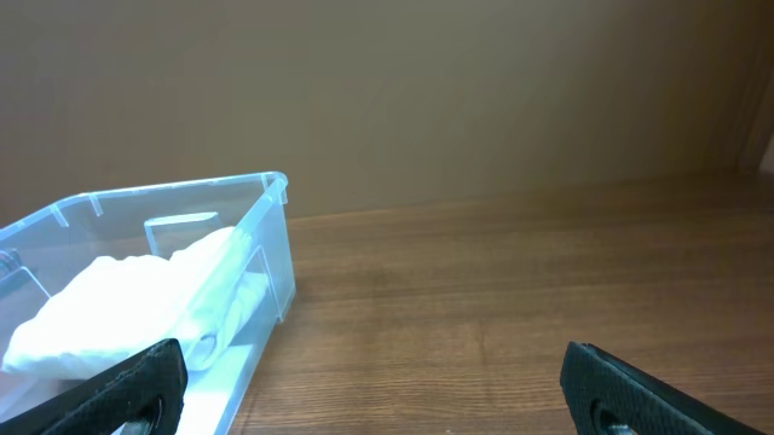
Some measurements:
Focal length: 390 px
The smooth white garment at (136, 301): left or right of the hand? Left, no doubt.
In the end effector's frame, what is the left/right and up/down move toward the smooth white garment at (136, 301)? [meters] Go 0.215 m left and 0.136 m down.
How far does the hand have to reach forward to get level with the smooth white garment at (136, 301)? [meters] It's 0.202 m.
